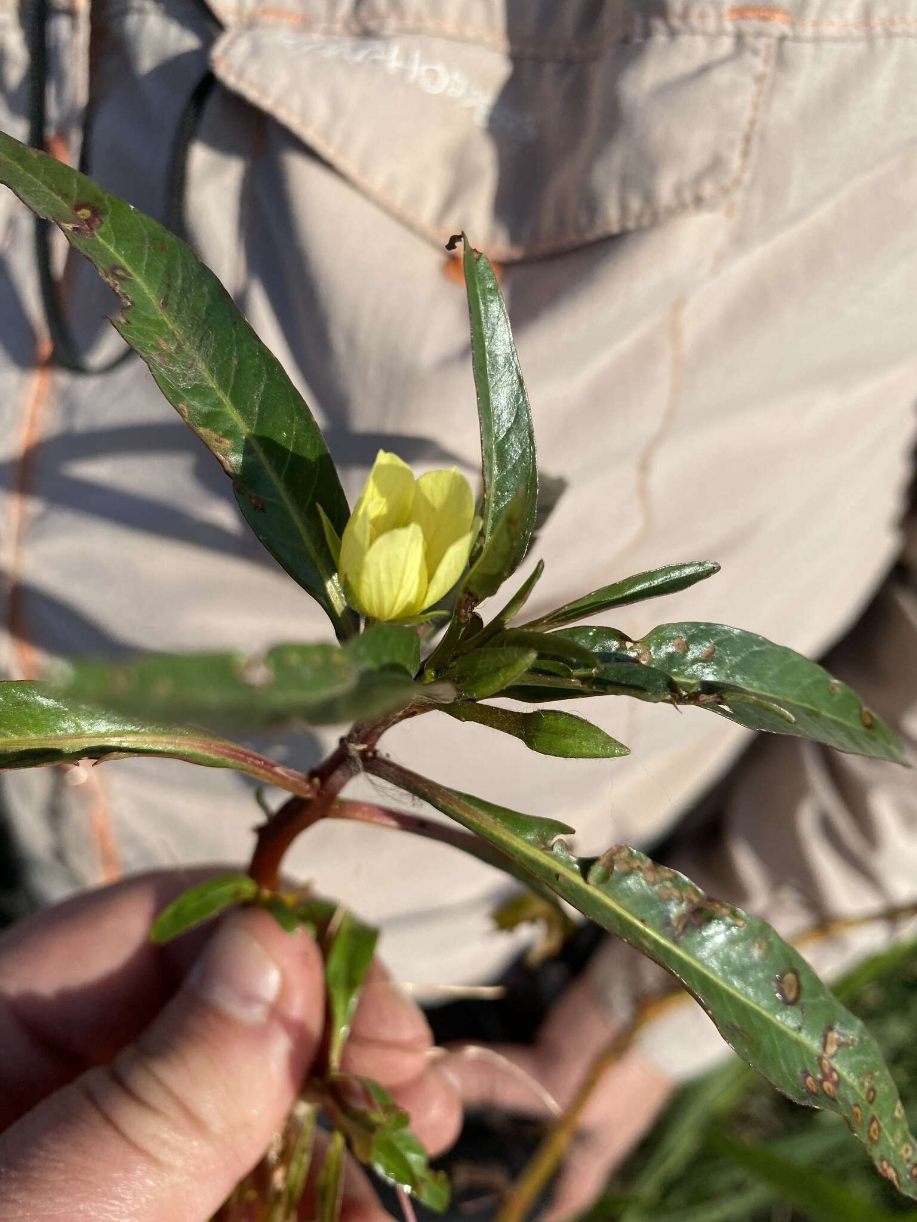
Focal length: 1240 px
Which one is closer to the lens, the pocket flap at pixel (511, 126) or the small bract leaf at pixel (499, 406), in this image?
The small bract leaf
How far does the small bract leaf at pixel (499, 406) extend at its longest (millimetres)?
50 millimetres
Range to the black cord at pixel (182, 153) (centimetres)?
26.5 centimetres
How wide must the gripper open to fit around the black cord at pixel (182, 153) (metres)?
0.003 metres
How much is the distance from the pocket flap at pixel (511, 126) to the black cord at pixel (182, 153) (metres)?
0.071 metres
